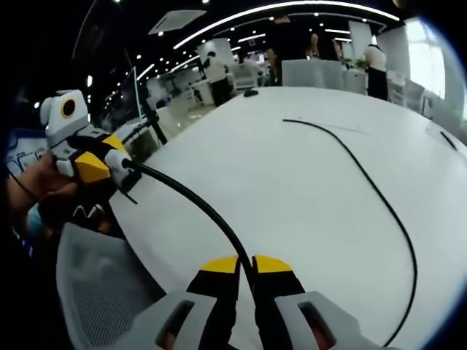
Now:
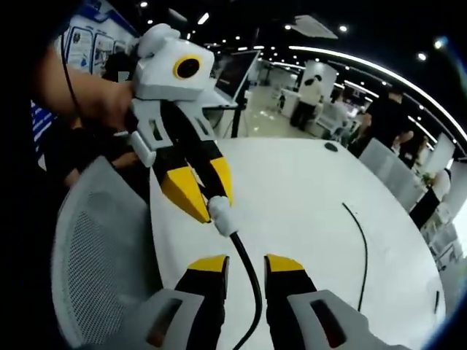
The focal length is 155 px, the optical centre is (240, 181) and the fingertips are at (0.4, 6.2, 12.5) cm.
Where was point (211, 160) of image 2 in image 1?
[102, 140]
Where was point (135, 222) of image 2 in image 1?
[121, 259]
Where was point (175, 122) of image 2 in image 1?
[79, 142]
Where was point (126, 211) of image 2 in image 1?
[107, 252]
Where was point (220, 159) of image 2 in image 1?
[110, 137]
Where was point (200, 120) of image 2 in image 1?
[94, 131]
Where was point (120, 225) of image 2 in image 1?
[112, 272]
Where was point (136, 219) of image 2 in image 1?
[120, 256]
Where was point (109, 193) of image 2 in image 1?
[86, 247]
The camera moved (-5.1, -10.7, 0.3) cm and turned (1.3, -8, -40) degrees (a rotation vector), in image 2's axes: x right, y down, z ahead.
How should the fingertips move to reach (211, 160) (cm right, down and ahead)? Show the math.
Same point in image 1: (102, 140)
Lens distortion: too large to triangulate
Depth by eye ~ 13.6 cm
Right of the camera ~ -2.6 cm
Down from the camera ~ -2.0 cm
From the fingertips = (right, down, depth) - fingertips = (-2.6, -2.0, 13.6) - (0.4, 6.2, 12.5) = (-3.0, -8.2, 1.1) cm
If I closed now, would that point be between the fingertips? no
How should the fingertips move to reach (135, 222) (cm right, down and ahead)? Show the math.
Same point in image 1: (121, 259)
Lens distortion: too large to triangulate
Depth by eye ~ 25.5 cm
Right of the camera ~ -21.4 cm
Down from the camera ~ 8.4 cm
From the fingertips = (right, down, depth) - fingertips = (-21.4, 8.4, 25.5) - (0.4, 6.2, 12.5) = (-21.8, 2.2, 13.0) cm
If I closed now, would that point be between the fingertips? no
